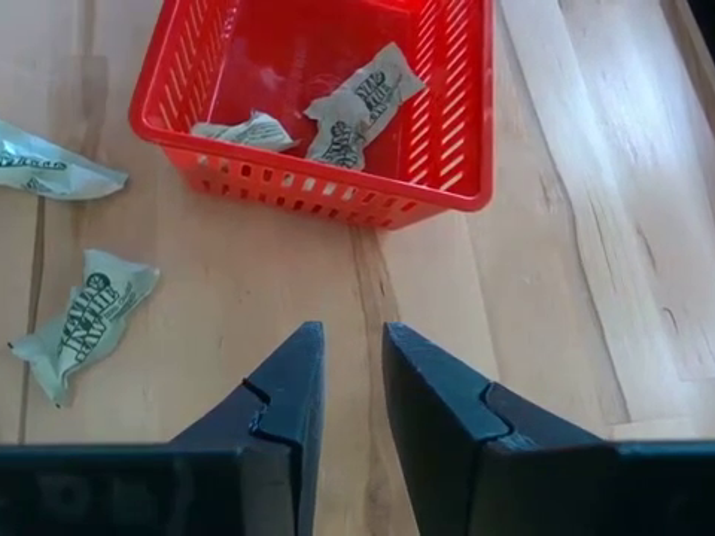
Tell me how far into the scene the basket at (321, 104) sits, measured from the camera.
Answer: 8.4 in
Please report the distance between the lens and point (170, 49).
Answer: 5.9 in
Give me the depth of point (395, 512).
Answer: 6.8 in
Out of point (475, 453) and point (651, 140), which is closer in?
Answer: point (475, 453)
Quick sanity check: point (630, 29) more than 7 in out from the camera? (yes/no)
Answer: yes
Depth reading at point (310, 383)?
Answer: 2.9 in
